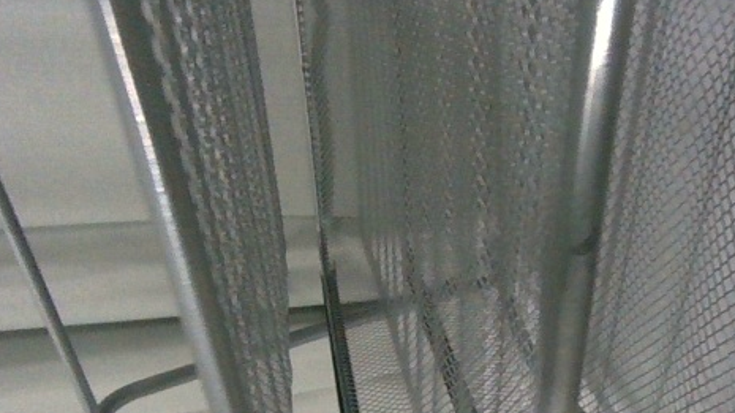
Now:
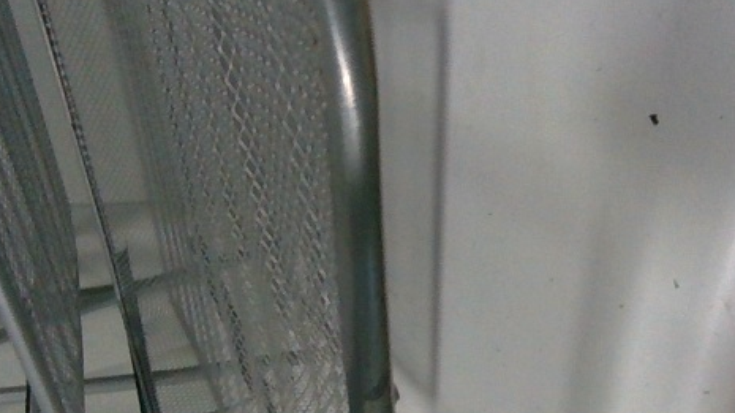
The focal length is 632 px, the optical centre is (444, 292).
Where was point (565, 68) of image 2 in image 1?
out of view
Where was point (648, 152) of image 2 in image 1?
out of view
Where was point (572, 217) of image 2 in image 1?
out of view
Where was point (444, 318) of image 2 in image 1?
out of view
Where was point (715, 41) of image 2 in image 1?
out of view
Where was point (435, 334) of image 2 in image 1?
out of view
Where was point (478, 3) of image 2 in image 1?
out of view
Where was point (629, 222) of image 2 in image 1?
out of view
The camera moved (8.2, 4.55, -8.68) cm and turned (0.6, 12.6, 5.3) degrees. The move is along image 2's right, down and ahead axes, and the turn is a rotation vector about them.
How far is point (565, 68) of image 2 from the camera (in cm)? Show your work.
In image 1: out of view, so can't triangulate
Depth ≈ 17.5 cm
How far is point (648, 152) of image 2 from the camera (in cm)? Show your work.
In image 1: out of view, so can't triangulate
Depth ≈ 15.5 cm
